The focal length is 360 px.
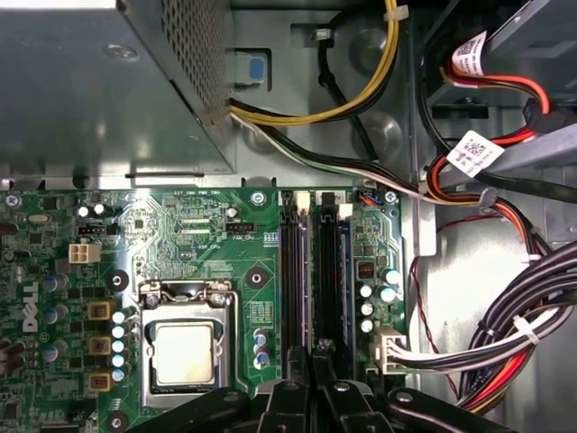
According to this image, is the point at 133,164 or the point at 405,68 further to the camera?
the point at 405,68

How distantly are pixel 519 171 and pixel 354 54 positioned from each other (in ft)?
0.414

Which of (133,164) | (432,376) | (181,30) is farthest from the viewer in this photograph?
(432,376)

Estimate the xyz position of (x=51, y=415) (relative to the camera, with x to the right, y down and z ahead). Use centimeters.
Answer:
(-12.4, 10.2, 18.7)

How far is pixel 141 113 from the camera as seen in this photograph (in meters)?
0.103

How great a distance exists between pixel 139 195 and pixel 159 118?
0.097 metres

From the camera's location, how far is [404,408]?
0.096 meters

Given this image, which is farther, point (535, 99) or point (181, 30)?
point (535, 99)

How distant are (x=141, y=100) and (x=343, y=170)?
123 mm

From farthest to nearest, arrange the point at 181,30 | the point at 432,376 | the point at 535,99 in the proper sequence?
1. the point at 432,376
2. the point at 535,99
3. the point at 181,30

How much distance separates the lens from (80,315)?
0.190m

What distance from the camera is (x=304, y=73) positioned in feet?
0.688

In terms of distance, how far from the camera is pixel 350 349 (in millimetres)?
173

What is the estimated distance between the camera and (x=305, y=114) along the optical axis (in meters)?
0.208

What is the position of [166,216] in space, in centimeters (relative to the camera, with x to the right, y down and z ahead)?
(-6.6, -0.3, 19.4)

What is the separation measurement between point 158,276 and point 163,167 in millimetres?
58

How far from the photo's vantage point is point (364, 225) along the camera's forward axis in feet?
0.643

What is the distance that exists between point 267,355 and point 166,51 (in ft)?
0.495

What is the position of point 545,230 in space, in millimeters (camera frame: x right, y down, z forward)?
(116, 4, 158)

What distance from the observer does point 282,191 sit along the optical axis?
19.4 centimetres

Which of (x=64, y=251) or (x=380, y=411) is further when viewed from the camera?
(x=64, y=251)

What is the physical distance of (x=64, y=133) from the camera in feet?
0.395

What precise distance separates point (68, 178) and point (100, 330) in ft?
0.287
